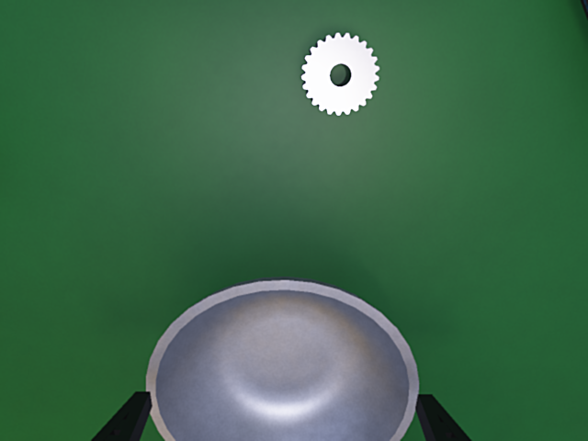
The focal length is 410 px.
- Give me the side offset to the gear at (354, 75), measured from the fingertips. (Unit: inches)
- I'd say 0.7 inches right.
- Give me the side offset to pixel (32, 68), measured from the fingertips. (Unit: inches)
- I'd say 2.8 inches left.
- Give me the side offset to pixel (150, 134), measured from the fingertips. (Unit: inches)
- I'd say 1.6 inches left.
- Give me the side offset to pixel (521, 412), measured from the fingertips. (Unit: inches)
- I'd say 3.7 inches right.
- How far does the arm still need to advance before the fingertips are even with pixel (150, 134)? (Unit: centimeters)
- 3.1 centimeters forward.
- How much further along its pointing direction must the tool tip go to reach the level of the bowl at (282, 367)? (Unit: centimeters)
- Around 2.5 centimeters to go.
